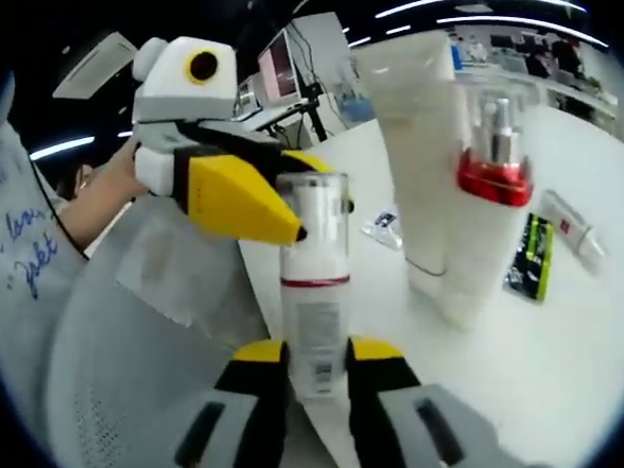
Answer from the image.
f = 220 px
Input: Do you see a red-collared pump bottle anywhere? Answer yes or no.
Output: yes
Input: How far back from the lens is the spot at (442, 326) (metres)?
Output: About 0.143 metres from the camera.
Input: Where in the image can you see a tall white tube? It may not be in the frame, in which case answer "absent".
Output: (418, 160)
Input: Of the spot at (356, 331) and the spot at (491, 188), which has the smaller depth?
Output: The spot at (491, 188), I think.
Input: Where in the image can you see a slim bottle? It may not be in the frame, in which case answer "absent".
Output: (314, 304)
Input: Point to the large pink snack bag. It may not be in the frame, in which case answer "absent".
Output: absent
